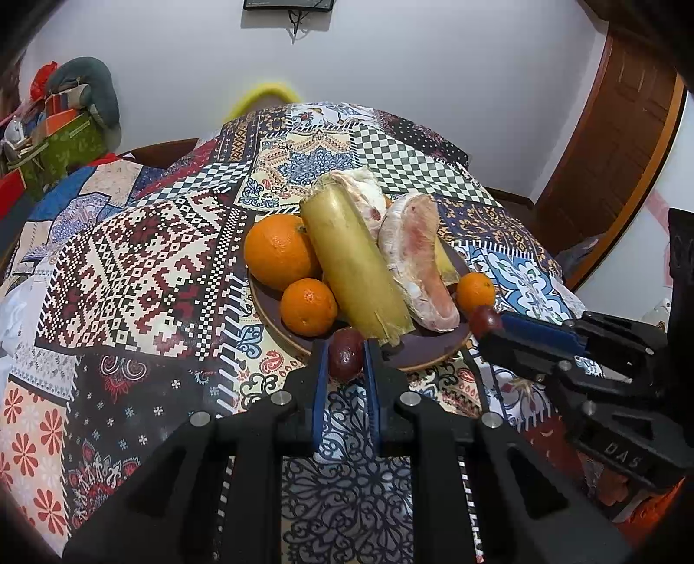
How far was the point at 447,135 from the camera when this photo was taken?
54.39 inches

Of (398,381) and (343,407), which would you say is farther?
(343,407)

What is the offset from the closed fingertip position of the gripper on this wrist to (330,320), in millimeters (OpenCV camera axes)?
(-11, -10, 32)

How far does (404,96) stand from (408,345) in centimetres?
144.8

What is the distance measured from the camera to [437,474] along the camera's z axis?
0.157 feet

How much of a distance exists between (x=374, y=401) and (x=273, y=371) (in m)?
0.098

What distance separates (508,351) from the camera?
110 mm

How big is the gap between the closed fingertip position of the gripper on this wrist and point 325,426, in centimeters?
5.5

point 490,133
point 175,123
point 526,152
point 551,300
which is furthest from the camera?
point 526,152

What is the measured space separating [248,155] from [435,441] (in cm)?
47.9

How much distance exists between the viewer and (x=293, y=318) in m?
0.158

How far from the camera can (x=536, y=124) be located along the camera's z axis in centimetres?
130.2

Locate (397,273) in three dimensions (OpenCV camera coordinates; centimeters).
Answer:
(3.2, -0.4, 16.9)

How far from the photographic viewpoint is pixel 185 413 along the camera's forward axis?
12.2 cm

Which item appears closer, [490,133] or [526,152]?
[490,133]

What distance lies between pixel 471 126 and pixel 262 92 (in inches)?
48.39

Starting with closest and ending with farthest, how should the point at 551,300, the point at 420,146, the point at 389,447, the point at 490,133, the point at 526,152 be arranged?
the point at 389,447 → the point at 551,300 → the point at 420,146 → the point at 490,133 → the point at 526,152

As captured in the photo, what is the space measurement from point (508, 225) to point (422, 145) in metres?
0.278

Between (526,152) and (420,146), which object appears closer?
(420,146)

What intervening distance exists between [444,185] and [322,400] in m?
0.404

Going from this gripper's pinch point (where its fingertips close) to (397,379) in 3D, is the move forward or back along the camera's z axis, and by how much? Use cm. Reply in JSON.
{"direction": "back", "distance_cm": 4.1}

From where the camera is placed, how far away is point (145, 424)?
0.106 m

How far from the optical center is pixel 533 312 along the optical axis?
0.225 meters

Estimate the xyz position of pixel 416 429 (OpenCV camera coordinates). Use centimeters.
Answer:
(1.9, 4.2, 6.5)

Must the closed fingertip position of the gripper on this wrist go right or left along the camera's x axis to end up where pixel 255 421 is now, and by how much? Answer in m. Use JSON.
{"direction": "left", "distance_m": 0.027}

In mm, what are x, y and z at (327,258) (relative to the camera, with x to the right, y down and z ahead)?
(-12, -13, 159)

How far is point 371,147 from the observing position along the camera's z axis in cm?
42.9
